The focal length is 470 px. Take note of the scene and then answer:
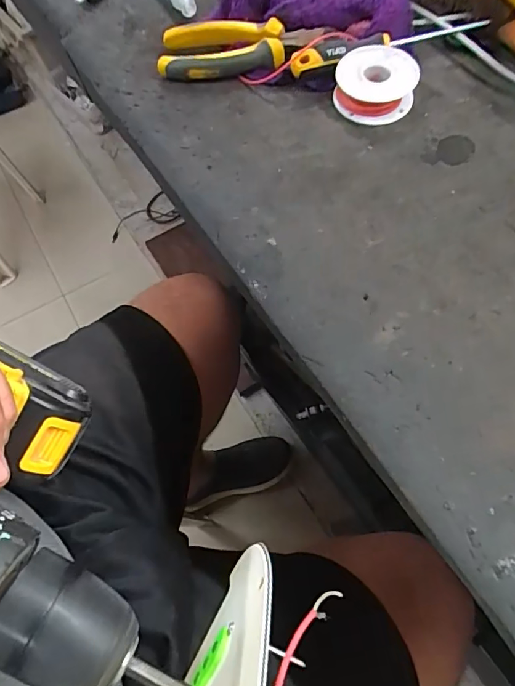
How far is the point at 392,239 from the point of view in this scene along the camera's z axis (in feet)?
1.019

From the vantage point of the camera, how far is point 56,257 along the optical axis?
4.398 ft

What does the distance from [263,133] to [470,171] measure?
15.7cm

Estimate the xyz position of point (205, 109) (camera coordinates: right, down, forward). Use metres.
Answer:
(-0.043, -0.193, 0.387)

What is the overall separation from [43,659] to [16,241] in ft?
4.747

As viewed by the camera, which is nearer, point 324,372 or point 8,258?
point 324,372

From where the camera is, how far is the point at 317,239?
0.315 m

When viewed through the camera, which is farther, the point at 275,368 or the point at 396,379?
the point at 275,368

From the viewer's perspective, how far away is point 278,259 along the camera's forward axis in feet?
1.013

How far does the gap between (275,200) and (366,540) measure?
1.191ft

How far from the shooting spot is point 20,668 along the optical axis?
0.508 ft

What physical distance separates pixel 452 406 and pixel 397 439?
37 mm

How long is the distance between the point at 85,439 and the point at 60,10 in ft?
1.433

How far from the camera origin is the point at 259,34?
0.396m

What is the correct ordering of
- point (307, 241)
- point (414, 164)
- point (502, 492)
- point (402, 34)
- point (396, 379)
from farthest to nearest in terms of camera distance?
1. point (402, 34)
2. point (414, 164)
3. point (307, 241)
4. point (396, 379)
5. point (502, 492)

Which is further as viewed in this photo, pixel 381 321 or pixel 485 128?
pixel 485 128

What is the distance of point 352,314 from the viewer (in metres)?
0.286

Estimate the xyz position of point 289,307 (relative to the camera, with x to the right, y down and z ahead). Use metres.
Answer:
(0.020, -0.022, 0.293)

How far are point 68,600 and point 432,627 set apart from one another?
35.8 cm

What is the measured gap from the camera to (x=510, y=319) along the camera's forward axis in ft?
0.905

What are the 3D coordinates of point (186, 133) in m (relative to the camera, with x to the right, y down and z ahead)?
(-0.057, -0.169, 0.378)

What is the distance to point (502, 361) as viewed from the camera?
0.868 ft

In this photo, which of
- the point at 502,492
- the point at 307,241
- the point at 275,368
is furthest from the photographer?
the point at 275,368
